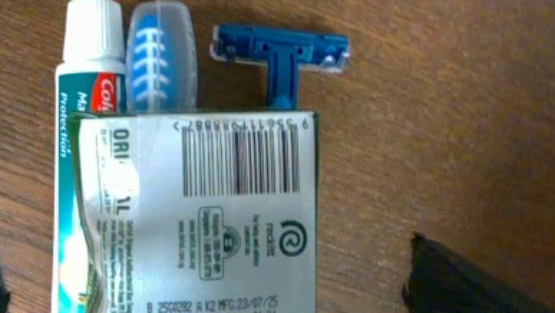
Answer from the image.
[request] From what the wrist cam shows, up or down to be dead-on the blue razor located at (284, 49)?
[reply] Up.
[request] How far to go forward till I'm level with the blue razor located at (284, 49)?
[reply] About 7 cm.
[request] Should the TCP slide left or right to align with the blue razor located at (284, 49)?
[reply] Right.
